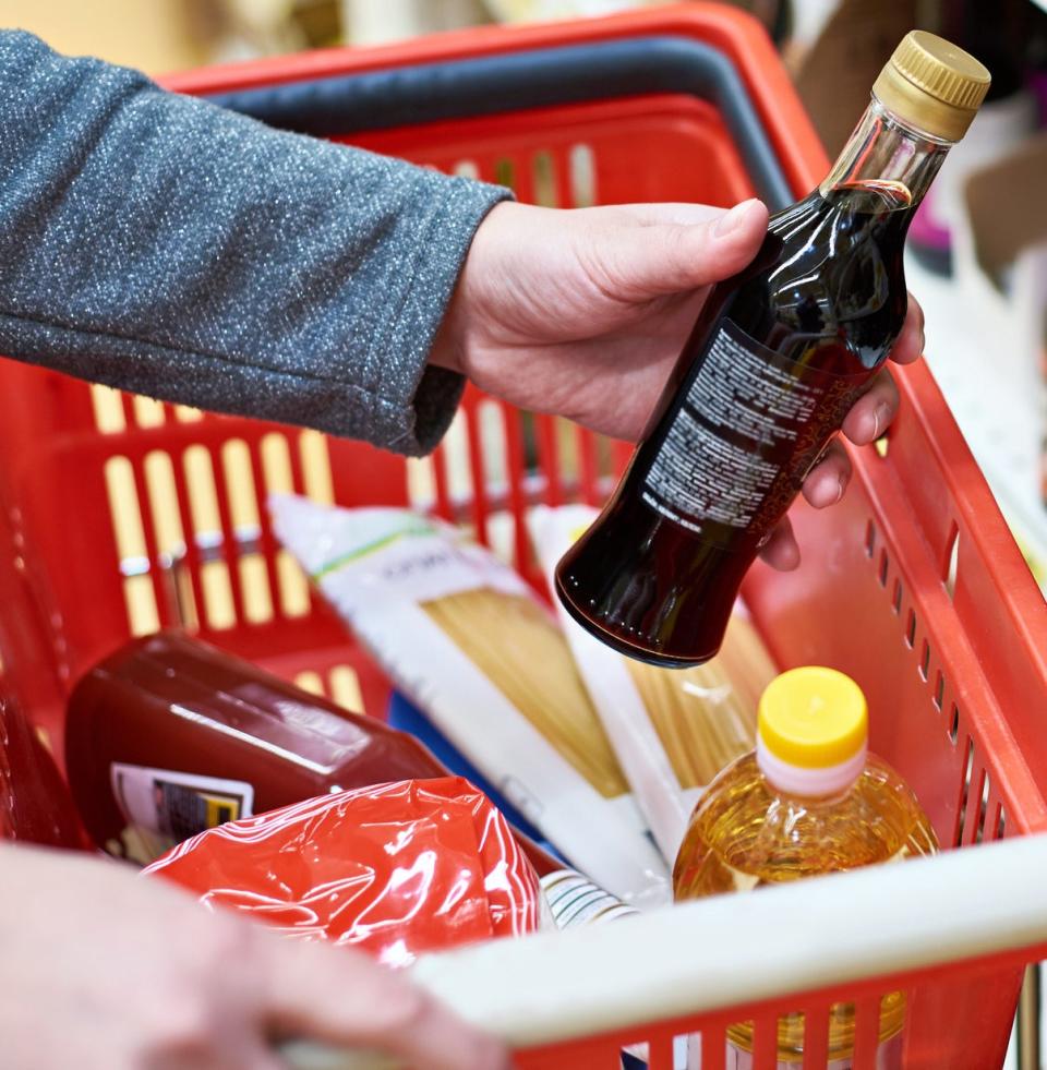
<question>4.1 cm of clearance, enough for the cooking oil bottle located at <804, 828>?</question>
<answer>no</answer>
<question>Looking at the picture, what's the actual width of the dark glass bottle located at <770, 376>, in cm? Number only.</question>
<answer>5.4</answer>
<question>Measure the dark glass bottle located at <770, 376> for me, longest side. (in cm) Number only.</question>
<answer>21.2</answer>
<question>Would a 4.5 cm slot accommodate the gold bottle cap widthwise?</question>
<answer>yes</answer>
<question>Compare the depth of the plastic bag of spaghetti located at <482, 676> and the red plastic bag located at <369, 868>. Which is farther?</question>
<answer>plastic bag of spaghetti</answer>
